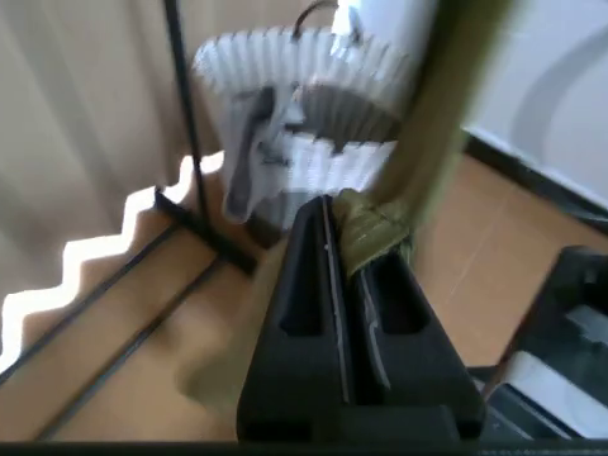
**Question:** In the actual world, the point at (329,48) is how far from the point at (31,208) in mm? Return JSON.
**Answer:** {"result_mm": 700}

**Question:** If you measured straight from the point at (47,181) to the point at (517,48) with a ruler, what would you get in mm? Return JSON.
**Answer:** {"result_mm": 1223}

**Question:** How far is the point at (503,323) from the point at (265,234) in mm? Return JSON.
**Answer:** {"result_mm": 668}

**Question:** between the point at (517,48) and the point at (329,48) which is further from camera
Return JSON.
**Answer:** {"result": "point at (517,48)"}

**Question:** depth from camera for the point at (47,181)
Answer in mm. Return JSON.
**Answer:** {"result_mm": 783}

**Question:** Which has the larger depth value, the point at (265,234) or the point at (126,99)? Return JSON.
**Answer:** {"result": "point at (265,234)"}

